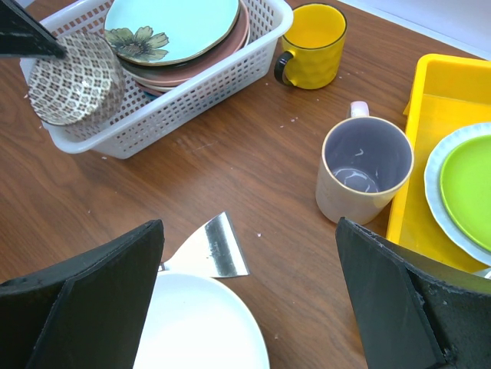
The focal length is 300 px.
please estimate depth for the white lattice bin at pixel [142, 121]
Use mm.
383

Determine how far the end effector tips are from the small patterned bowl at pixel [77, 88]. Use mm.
311

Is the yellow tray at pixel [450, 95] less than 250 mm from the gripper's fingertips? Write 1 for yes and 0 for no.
0

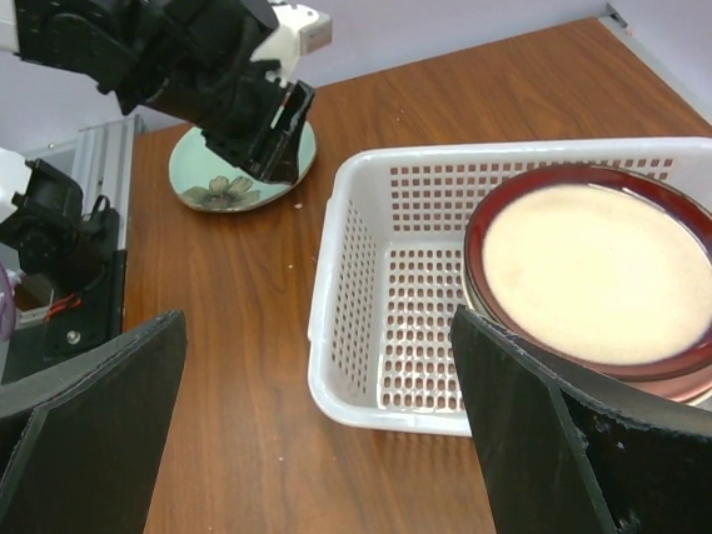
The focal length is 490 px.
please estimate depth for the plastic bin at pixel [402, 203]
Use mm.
500

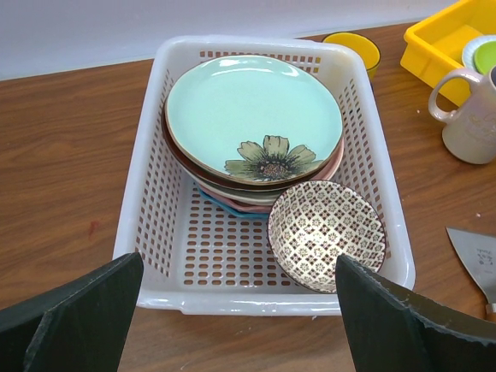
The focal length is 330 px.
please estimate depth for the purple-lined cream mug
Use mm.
434

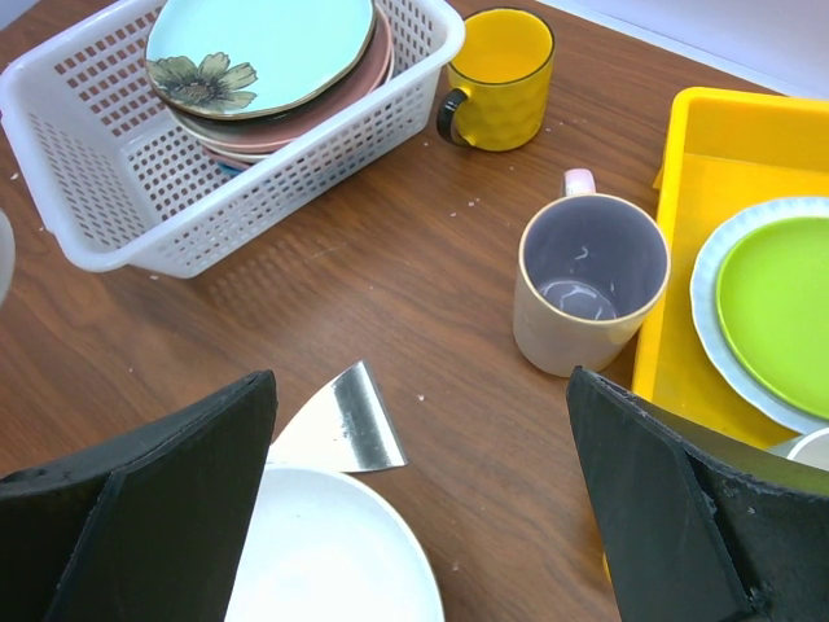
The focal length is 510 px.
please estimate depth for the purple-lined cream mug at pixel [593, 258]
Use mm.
350

